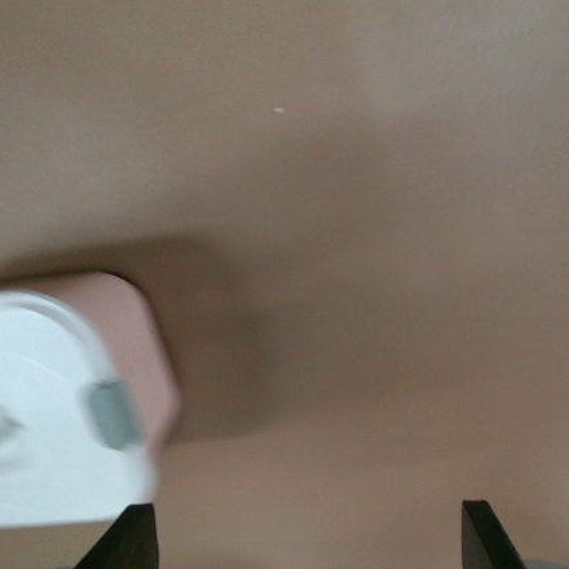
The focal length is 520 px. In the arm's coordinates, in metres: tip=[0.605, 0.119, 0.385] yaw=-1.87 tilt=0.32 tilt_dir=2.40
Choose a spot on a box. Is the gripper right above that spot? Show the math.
Box: pixel (7, 417)
Where the gripper would land: (381, 230)
Gap right in the image ~ -0.323 m
Gap up in the image ~ -0.136 m
Image right, in the arm's axes = (cos(yaw), sin(yaw)) = (cos(-1.87), sin(-1.87)) = (-0.295, -0.956)
Image up, in the arm's axes = (-sin(yaw), cos(yaw)) = (0.956, -0.295)
Move = gap right * image right + gap up * image up = -0.323 * (-0.295, -0.956) + (-0.136) * (0.956, -0.295) = (-0.035, 0.349) m
New position = tip + move = (0.605, 0.119) + (-0.035, 0.349) = (0.570, 0.468) m
Distance to move = sqrt((-0.035)**2 + 0.349**2) = 0.351 m
Lined up (within 0.02 m)? 0.351 >= 0.02, so no
